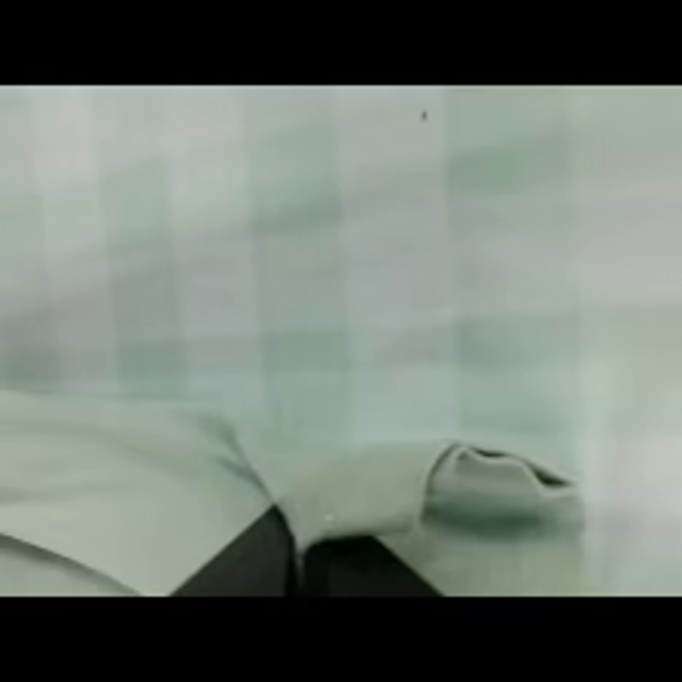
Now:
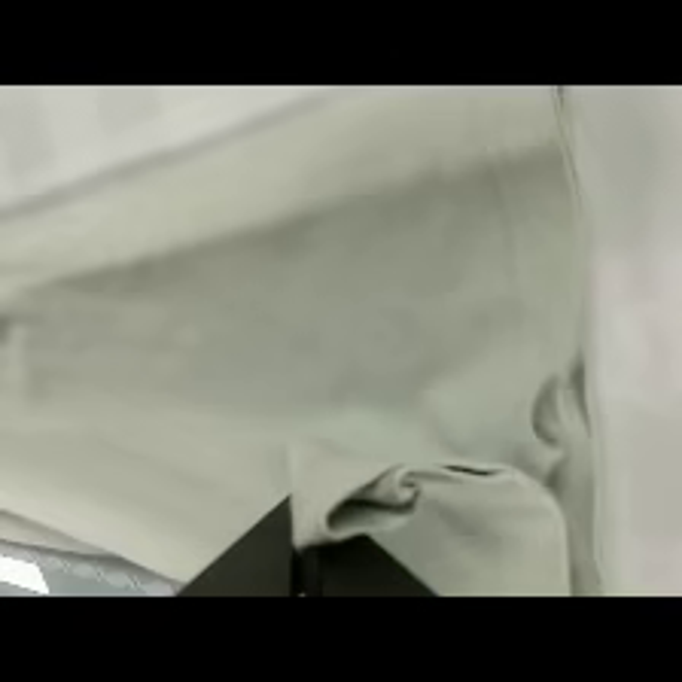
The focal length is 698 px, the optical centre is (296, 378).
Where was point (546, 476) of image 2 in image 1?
out of view
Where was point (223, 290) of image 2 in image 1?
hidden
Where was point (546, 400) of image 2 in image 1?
out of view
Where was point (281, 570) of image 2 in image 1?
on the gripper
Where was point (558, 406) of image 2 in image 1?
out of view
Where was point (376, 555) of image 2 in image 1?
on the gripper
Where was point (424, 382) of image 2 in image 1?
out of view
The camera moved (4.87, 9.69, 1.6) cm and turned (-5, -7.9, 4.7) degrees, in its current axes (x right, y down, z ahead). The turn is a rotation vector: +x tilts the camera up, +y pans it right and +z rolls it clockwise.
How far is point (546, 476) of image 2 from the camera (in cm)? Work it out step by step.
Match in image 1: out of view, so can't triangulate
Depth by eye ≈ 23.1 cm
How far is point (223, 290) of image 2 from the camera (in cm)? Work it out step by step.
Match in image 1: hidden, so can't triangulate
Depth by eye ≈ 29.9 cm
